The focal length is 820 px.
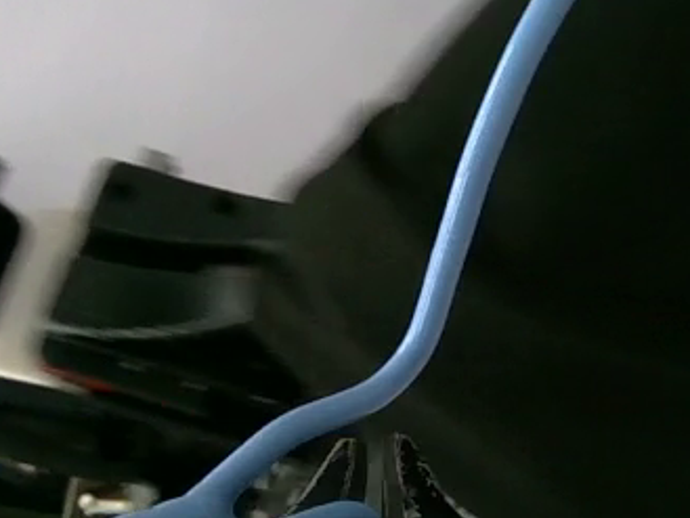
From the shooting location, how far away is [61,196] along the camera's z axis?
2.225ft

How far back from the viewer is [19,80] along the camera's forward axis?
600 mm

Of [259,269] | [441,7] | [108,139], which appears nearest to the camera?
[259,269]

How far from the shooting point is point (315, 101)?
607mm

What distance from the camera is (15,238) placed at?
0.252 meters

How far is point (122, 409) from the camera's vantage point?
0.235 meters

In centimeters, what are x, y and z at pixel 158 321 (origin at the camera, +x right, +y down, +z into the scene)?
(-4.8, 1.6, 21.3)

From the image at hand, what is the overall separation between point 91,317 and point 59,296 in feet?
0.043

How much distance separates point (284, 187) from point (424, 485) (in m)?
0.563

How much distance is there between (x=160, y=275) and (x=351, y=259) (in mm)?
66

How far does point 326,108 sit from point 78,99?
176 millimetres

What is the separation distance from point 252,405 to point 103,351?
0.043 metres

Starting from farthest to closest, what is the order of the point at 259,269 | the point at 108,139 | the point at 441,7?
the point at 108,139 → the point at 441,7 → the point at 259,269

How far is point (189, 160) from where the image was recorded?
0.649 metres

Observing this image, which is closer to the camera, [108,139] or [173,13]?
[173,13]

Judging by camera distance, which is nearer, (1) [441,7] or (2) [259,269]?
(2) [259,269]

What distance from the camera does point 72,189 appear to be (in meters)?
0.674

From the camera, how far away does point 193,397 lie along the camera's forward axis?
228 mm

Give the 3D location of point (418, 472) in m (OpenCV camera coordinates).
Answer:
(0.011, 0.031, 0.117)

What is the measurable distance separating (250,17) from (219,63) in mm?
43

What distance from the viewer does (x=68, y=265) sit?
23.1 cm

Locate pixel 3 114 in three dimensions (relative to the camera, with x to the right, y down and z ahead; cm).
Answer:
(-24.7, -10.3, 62.1)
